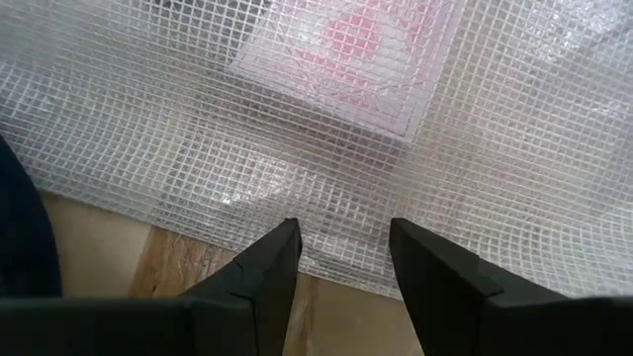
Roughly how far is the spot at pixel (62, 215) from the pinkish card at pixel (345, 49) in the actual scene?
116 millimetres

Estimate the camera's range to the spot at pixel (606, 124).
122 millimetres

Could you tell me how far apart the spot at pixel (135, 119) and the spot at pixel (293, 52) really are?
63 millimetres

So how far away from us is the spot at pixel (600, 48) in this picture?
131 millimetres

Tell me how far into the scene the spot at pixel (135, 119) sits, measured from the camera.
115 millimetres

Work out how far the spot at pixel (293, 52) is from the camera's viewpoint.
123 millimetres

